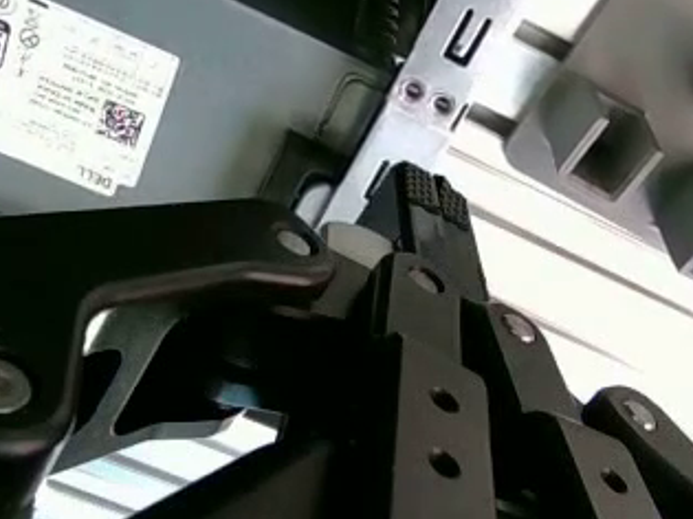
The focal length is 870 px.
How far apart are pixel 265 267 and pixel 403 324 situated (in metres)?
0.020

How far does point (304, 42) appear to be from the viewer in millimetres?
196

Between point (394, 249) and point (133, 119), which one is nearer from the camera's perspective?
point (394, 249)

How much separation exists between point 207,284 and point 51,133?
5.08 inches

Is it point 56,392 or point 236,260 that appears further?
point 236,260

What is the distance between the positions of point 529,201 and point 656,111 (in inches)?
2.65

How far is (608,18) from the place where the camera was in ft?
1.122

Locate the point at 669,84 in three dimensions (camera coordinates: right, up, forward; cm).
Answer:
(13.2, 7.1, 35.4)

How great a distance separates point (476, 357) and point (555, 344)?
327 mm

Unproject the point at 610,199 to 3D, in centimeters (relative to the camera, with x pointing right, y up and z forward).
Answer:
(10.3, 2.4, 33.9)

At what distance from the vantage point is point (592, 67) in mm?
353

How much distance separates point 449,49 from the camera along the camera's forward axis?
0.179 m

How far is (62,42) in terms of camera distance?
0.657 feet

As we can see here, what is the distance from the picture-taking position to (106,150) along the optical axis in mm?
214

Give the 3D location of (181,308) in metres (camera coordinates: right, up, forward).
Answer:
(-0.019, -0.006, 0.101)

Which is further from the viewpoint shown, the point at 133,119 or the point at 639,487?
the point at 133,119

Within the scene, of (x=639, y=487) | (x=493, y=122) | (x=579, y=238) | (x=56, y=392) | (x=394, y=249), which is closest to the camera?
(x=56, y=392)

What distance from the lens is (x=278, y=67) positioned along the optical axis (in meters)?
0.200

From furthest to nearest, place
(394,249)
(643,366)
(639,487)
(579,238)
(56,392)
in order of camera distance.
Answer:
(643,366) → (579,238) → (394,249) → (639,487) → (56,392)

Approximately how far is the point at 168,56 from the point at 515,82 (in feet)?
0.652

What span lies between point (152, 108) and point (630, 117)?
0.215m

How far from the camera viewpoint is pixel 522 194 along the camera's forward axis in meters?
0.392

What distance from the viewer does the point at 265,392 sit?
115mm
